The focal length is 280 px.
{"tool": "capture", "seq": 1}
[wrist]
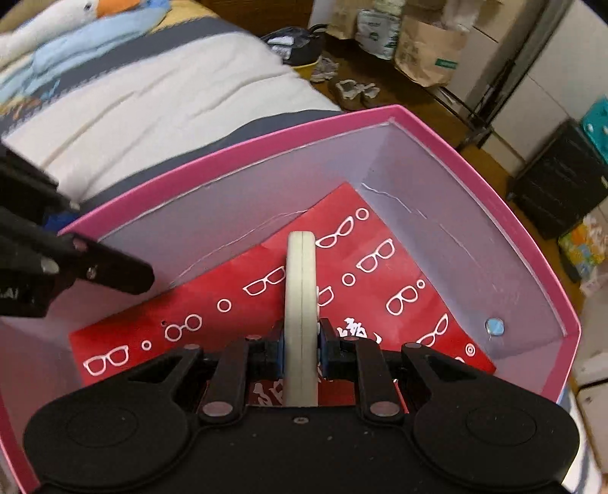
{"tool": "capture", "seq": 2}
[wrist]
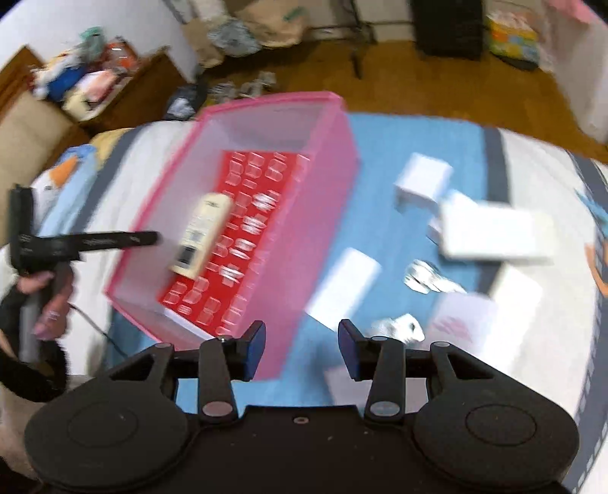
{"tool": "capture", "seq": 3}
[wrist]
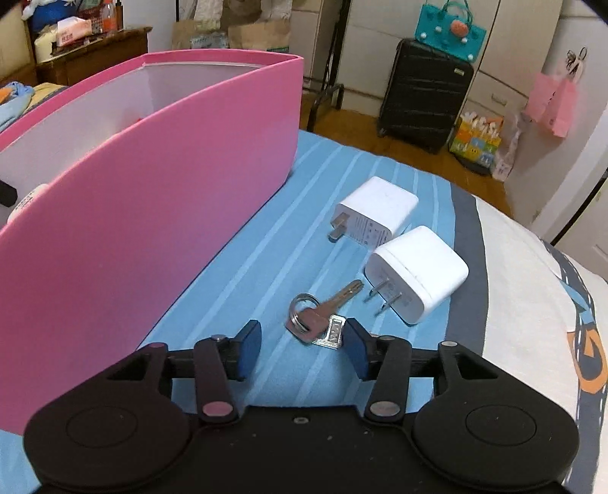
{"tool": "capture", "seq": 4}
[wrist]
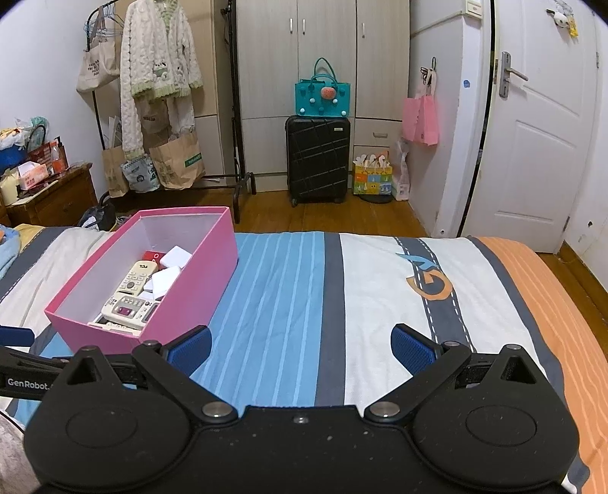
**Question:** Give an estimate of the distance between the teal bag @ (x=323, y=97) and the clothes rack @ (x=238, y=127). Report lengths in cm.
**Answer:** ~57.5 cm

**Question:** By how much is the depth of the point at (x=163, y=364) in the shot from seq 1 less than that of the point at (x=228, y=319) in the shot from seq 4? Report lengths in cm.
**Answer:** 31.8 cm

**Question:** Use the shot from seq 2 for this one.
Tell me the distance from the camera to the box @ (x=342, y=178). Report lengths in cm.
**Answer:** ~30.4 cm

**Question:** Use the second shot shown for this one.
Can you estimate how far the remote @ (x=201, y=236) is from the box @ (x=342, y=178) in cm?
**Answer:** ~20.2 cm

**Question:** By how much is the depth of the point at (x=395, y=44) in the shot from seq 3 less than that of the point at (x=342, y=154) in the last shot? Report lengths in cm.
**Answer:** 50.4 cm

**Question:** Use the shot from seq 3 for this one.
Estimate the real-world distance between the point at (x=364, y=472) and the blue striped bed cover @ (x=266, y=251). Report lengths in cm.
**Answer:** ~16.4 cm

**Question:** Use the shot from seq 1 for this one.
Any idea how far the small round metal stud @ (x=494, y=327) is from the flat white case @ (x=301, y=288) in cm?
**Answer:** ~16.9 cm

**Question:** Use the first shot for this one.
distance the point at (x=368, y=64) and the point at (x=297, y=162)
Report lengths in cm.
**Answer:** ~161.2 cm

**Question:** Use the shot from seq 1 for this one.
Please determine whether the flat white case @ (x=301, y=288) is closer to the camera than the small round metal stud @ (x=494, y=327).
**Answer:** Yes

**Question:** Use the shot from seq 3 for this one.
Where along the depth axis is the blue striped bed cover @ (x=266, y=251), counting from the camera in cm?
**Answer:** ~19.3 cm

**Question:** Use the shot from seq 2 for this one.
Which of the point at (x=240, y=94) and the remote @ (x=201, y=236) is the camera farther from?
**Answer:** The point at (x=240, y=94)

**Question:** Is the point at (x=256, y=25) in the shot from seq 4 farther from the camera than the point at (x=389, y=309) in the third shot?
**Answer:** Yes

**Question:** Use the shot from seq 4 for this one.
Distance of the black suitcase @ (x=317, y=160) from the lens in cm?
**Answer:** ~153.7 cm

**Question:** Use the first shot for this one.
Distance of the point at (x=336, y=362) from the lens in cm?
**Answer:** ~9.2 cm

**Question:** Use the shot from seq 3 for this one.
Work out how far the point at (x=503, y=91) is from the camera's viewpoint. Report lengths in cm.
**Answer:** ~98.4 cm

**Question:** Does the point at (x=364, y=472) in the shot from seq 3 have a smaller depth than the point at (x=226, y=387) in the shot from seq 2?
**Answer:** Yes

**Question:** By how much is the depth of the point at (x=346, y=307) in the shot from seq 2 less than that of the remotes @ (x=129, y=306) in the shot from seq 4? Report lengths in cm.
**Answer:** 8.0 cm

